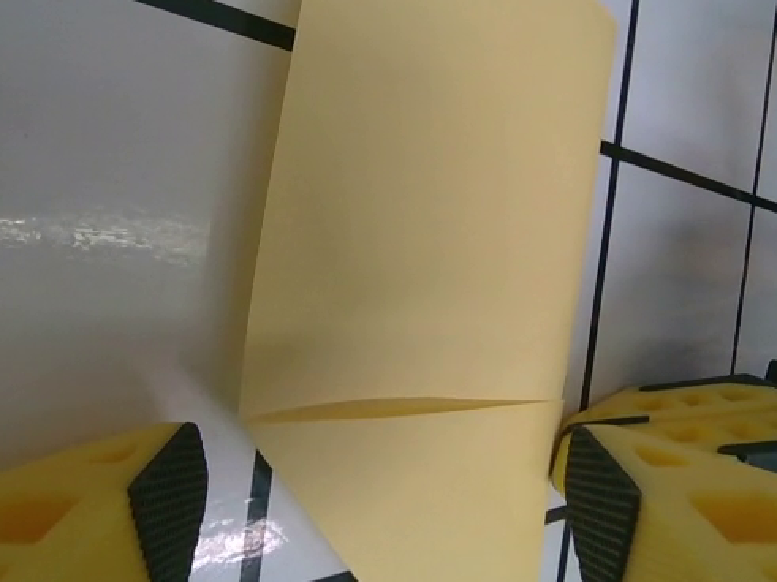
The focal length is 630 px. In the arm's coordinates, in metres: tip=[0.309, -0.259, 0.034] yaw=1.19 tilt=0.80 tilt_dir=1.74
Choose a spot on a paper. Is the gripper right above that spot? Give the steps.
Paper: at (416, 280)
Where the gripper would land: (304, 412)
Offset right in the image ~ 0.026 m
Offset up in the image ~ 0.020 m
Image right, in the arm's axes = (cos(yaw), sin(yaw)) = (cos(1.19), sin(1.19)) = (0.372, 0.928)
Image up, in the arm's axes = (-sin(yaw), cos(yaw)) = (-0.928, 0.372)
Move = offset right * image right + offset up * image up = 0.026 * (0.372, 0.928) + 0.020 * (-0.928, 0.372) = (-0.009, 0.032) m
New position = tip + move = (0.309, -0.259) + (-0.009, 0.032) = (0.300, -0.227) m
Length of the move = sqrt((-0.009)**2 + 0.032**2) = 0.033 m
Lined up (within 0.02 m)? 0.033 >= 0.02, so no
